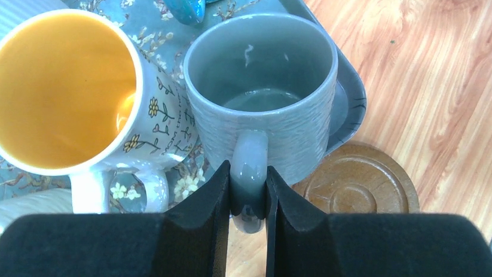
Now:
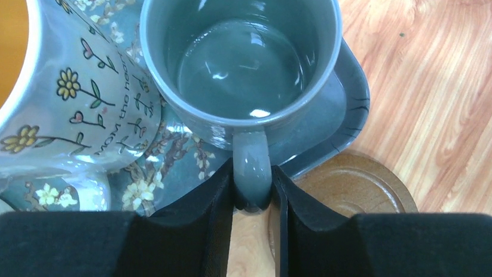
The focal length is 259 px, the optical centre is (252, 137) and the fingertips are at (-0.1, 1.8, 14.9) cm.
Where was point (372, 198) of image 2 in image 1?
[375, 180]
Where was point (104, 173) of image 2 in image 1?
[162, 170]
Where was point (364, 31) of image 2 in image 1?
[359, 42]
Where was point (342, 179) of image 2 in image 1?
[349, 165]
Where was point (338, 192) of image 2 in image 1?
[346, 176]
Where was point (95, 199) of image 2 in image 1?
[156, 189]
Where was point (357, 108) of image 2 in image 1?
[357, 106]
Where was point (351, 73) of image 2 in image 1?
[349, 78]
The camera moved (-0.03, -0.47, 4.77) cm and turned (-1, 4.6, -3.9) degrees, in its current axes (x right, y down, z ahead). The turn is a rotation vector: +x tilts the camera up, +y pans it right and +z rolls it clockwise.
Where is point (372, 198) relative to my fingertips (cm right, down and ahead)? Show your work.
In image 1: (375, 180)
Lens distortion: small
Without the rotation = (375, 180) rotated by (1, -4.6, 3.9) degrees = (347, 181)
Shift in x = 347 - 372 = -25 px
Pixels from centre = 347 - 252 = 95 px
Depth = (focal length * move right - pixels from centre * move ahead) / shift = (259 * (-0.03) - 95 * 4.77) / (-25) = (-7.77 - 453.15) / (-25) = -460.92 / (-25) = 18.4 cm
Right of the camera = (x - centre x) * depth / focal length = (372 - 252) * 18.4 / 259 = 8.5 cm
Down from the camera = (y - centre y) * depth / focal length = (198 - 137) * 18.4 / 259 = 4.3 cm
Offset = (right, down, depth) - fingertips = (8.5, 4.3, 18.4) - (-0.1, 1.8, 14.9) = (8.6, 2.5, 3.5) cm
Is that point where the fingertips would close? no
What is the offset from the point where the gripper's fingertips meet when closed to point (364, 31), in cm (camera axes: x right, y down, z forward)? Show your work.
In image 1: (359, 42)
Lens distortion: small
Without the rotation = (359, 42) rotated by (1, -4.6, 3.9) degrees = (342, 46)
Shift in x = 342 - 364 = -22 px
Pixels from centre = 342 - 252 = 90 px
Depth = (focal length * move right - pixels from centre * move ahead) / shift = (259 * (-0.03) - 90 * 4.77) / (-22) = (-7.77 - 429.3) / (-22) = -437.07 / (-22) = 19.9 cm
Right of the camera: about 8.7 cm
Down from the camera: about -8.3 cm
Offset = (right, down, depth) - fingertips = (8.7, -8.3, 19.9) - (-0.1, 1.8, 14.9) = (8.8, -10.1, 5.0) cm
Is that point where the fingertips would close? no
